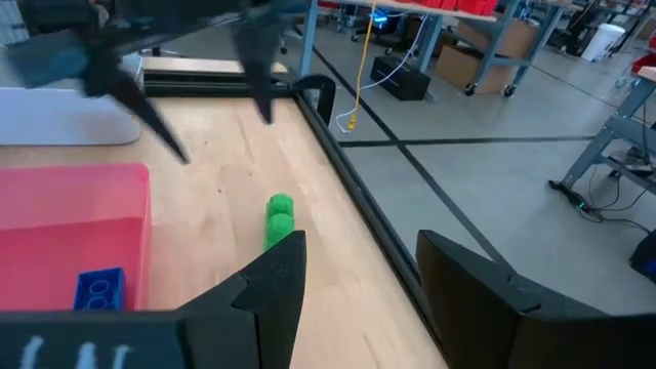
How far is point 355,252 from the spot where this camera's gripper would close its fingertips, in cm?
26.9

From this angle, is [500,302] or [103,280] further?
[103,280]

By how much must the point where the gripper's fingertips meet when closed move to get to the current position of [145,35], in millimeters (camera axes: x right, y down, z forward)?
(-123, -110, 91)

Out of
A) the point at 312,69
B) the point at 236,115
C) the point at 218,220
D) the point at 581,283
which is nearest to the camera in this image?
the point at 218,220

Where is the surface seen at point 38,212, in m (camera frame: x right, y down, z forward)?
(-0.279, 0.025, 0.315)

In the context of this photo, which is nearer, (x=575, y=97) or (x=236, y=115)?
(x=236, y=115)

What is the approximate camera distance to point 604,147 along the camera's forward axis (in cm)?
203.1

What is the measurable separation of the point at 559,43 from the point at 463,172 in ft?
16.237

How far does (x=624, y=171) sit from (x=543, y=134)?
961mm

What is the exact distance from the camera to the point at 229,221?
1.229ft

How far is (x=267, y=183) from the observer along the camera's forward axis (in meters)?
0.437

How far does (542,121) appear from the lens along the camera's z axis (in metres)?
3.160

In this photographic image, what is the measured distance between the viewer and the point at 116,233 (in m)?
0.333

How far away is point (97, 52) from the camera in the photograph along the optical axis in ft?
0.597

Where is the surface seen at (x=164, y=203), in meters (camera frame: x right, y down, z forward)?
(-0.189, 0.020, 0.379)

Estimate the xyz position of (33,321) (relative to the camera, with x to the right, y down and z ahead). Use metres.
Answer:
(-0.031, 0.014, 0.035)

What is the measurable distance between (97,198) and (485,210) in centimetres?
192.3

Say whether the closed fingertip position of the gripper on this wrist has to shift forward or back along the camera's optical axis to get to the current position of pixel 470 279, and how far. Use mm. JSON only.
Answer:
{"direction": "back", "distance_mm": 37}

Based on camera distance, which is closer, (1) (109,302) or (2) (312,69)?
(1) (109,302)

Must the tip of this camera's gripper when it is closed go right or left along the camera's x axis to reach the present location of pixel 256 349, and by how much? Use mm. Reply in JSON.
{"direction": "left", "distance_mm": 23}

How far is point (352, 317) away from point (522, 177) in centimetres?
234.6

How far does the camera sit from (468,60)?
329.6cm

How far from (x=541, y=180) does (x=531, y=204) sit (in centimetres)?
36.4

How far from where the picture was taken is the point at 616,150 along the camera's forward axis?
2.190 m

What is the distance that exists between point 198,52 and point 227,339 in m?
3.275

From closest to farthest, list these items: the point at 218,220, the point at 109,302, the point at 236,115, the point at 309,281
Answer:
the point at 109,302, the point at 309,281, the point at 218,220, the point at 236,115

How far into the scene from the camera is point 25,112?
0.373 metres
